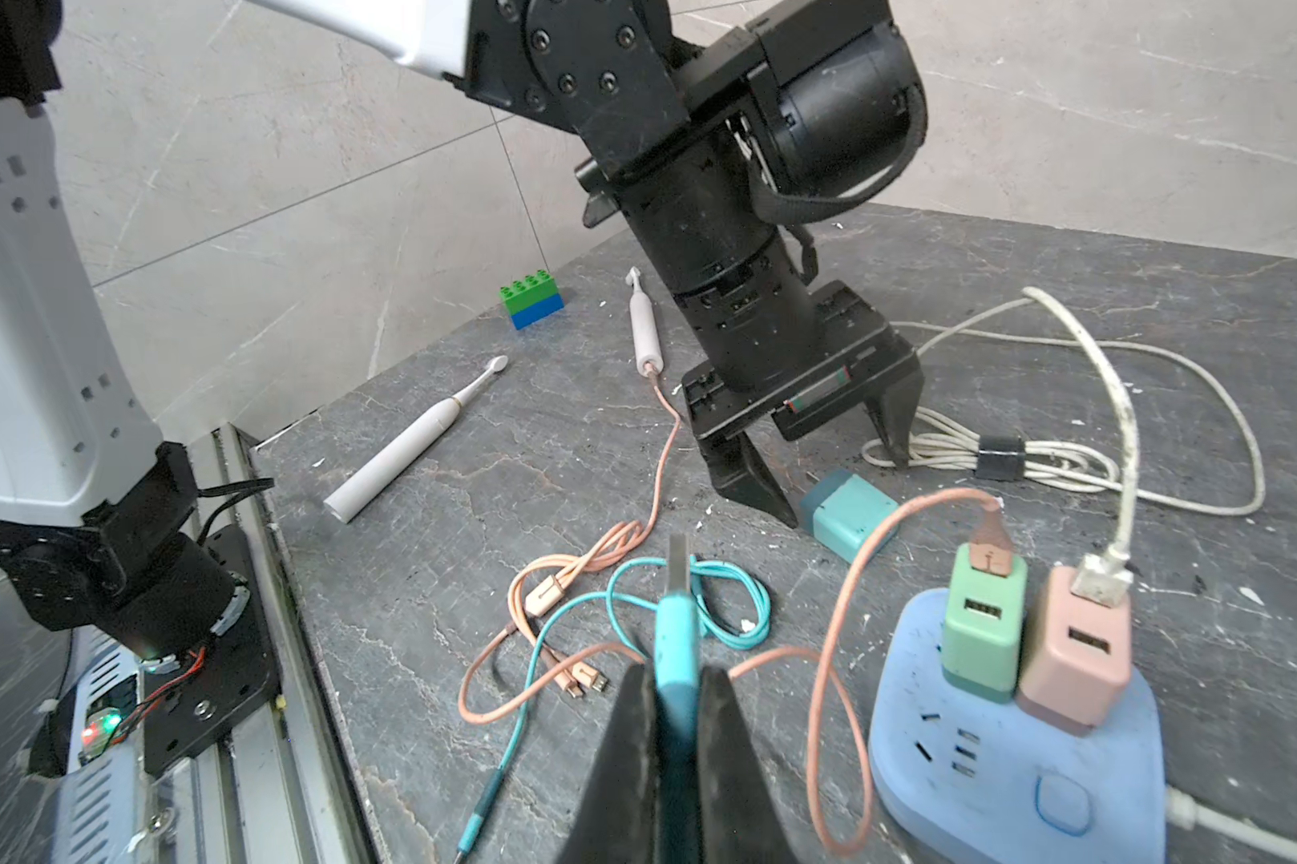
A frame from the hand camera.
The adapter @ (851, 514) width? No need to be exact.
=> ~41 mm.
Between the adapter @ (851, 514) and the blue power strip @ (1022, 752), which is further from where the shot was taken?
=> The adapter.
Please give distance of the blue power strip @ (1022, 752) from the adapter @ (851, 514). No need to be exact.
=> ~126 mm.
